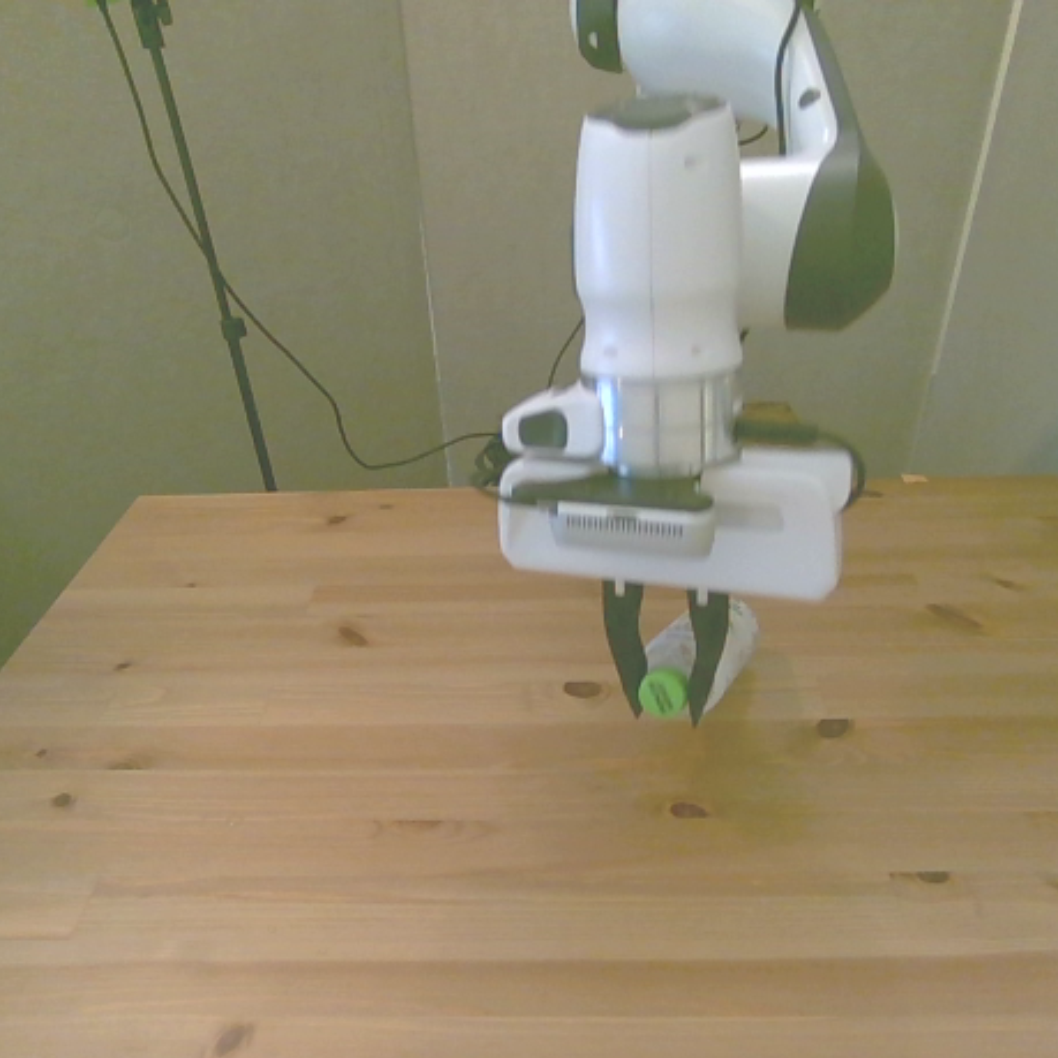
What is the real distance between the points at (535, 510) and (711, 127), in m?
0.225
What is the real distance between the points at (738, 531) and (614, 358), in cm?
11.7
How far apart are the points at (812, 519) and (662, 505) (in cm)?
8.2
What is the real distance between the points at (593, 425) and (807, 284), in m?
0.146
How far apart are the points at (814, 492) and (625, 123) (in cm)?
20.4
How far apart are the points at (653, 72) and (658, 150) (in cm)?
27.4
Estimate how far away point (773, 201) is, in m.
0.494
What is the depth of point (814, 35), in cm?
58.2
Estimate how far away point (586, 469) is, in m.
0.505
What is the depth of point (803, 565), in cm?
48.3
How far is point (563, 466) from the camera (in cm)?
50.9
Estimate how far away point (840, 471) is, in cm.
47.1
